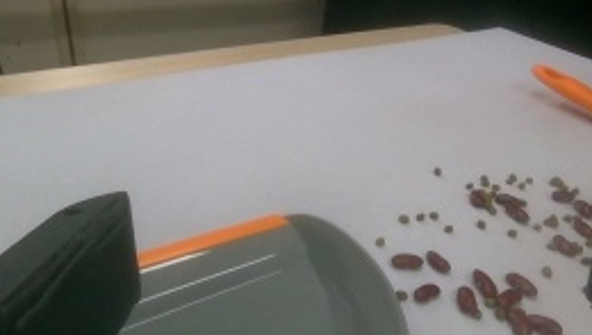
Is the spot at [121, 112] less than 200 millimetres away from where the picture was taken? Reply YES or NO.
NO
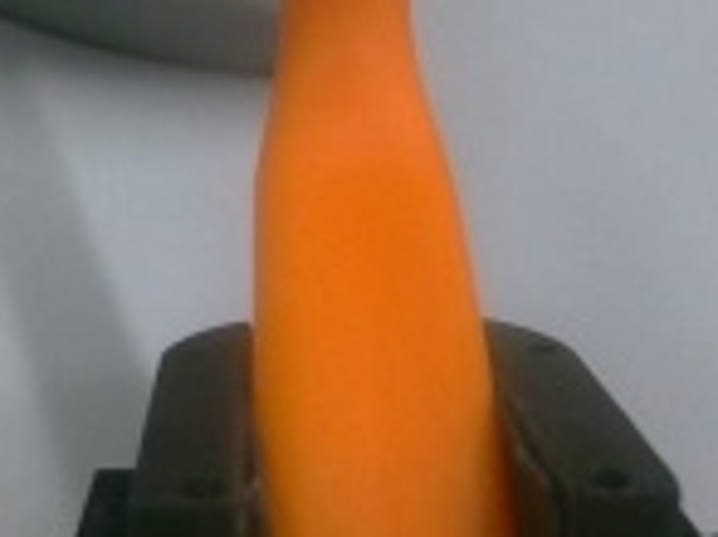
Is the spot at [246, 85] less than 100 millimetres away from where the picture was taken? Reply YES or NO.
NO
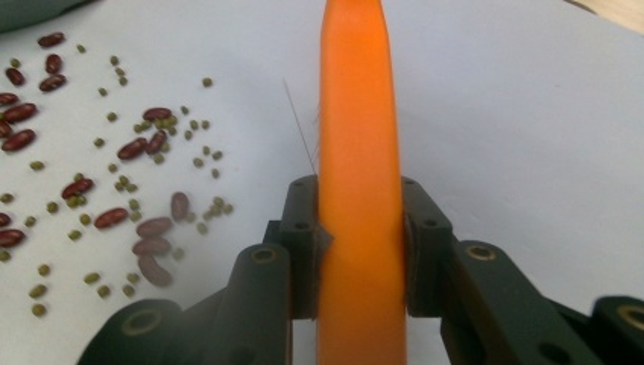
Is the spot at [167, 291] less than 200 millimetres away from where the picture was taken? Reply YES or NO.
YES
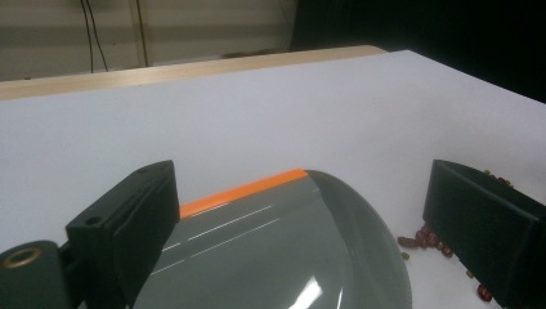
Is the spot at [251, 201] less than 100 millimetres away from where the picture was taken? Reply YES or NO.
NO
